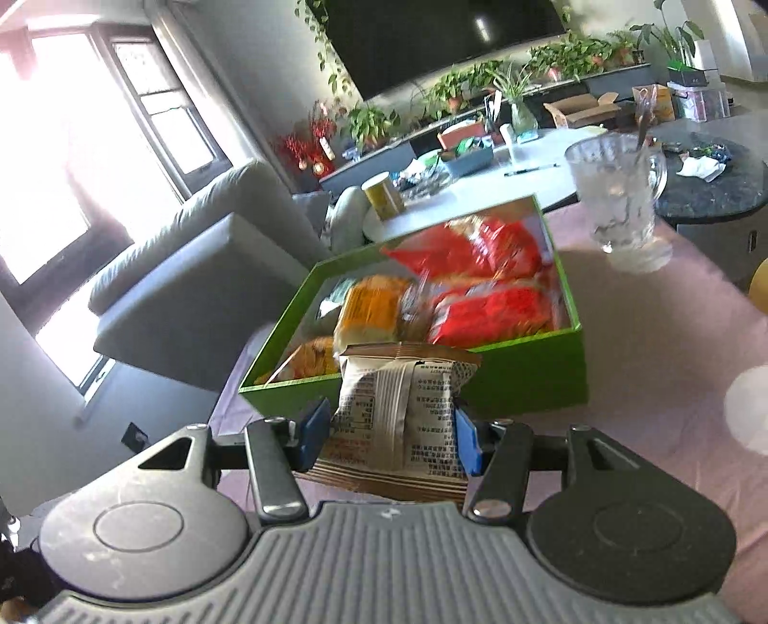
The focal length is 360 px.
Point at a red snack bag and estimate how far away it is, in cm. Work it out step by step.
Position in the image: (492, 313)
Opposite edges: (431, 326), (550, 300)
Span in pixels = sqrt((550 - 431)^2 + (326 - 300)^2) = 122 px
True span: about 8.9 cm
Depth = focal length * true span / span in pixels = 360 * 8.9 / 122 = 26.3 cm
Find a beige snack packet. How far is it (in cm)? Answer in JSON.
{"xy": [393, 421], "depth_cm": 12.5}
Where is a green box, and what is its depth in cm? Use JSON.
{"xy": [534, 373], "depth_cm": 20.2}
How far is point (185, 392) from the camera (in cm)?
121.6
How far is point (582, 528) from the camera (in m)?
0.046
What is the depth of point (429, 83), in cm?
207.1
